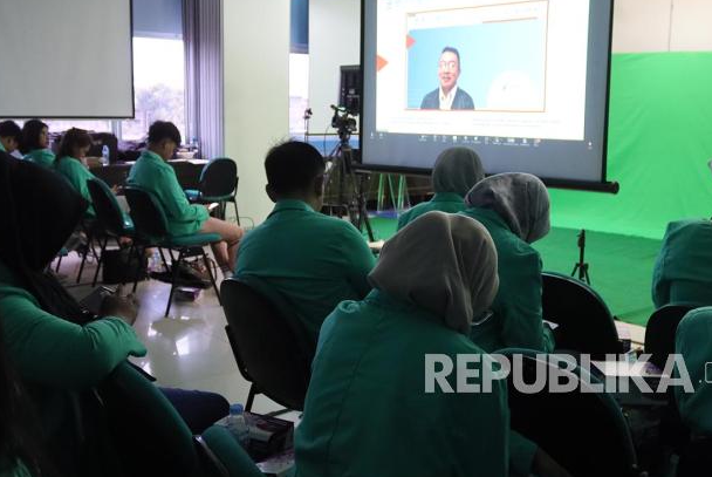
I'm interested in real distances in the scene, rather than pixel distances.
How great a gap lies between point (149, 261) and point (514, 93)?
3.96 meters

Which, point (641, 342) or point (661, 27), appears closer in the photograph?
point (641, 342)

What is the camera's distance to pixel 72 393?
1.60m

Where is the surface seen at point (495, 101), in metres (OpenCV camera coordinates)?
(0.76, -0.75, 3.78)

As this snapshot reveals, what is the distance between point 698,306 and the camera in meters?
2.01

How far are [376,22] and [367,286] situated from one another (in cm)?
245

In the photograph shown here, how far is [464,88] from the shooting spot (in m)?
3.92

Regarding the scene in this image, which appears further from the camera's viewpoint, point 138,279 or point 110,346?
point 138,279

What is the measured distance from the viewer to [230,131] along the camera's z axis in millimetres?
8239

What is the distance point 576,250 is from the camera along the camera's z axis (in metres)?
7.21

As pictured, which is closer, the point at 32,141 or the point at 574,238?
the point at 32,141

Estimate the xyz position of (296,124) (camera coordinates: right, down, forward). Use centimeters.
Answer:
(-84, -162, 991)

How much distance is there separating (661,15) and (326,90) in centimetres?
480

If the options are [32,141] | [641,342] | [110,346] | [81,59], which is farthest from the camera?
[81,59]

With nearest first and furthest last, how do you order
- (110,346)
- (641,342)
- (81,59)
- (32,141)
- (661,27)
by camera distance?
(110,346) → (641,342) → (32,141) → (81,59) → (661,27)

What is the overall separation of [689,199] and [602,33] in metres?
5.42

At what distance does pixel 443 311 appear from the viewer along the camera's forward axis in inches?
49.3

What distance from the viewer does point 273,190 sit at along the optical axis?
2.61 meters

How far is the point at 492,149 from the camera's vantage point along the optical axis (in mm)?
3872

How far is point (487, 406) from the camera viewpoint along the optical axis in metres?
1.20

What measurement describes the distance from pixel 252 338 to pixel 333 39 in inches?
316

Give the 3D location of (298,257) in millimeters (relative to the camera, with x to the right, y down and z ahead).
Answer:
(-193, 62, 2330)

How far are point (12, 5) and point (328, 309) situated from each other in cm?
637
